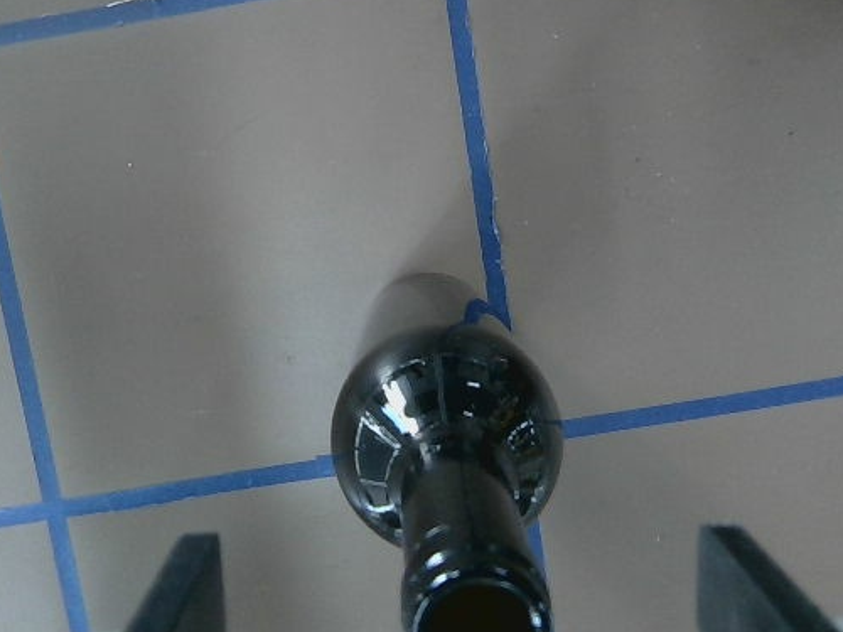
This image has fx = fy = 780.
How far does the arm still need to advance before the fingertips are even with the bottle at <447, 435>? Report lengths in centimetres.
5.3

